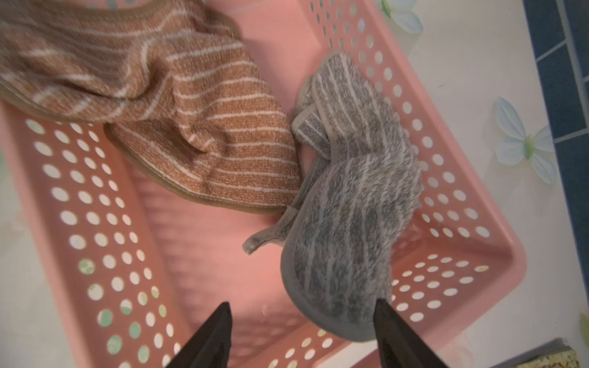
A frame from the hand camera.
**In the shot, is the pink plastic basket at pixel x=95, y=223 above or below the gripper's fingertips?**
In the shot, the pink plastic basket at pixel x=95, y=223 is above the gripper's fingertips.

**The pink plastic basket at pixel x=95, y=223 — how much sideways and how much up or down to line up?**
The move is 13.8 centimetres left and 0.6 centimetres up.

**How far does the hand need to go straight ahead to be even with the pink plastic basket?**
Close to 5.3 centimetres.

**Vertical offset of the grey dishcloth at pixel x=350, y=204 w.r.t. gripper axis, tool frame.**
I'd say 1.4 centimetres up.

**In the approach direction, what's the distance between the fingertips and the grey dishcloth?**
6.5 centimetres.

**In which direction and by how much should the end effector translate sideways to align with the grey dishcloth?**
I'd say 3.7 centimetres right.

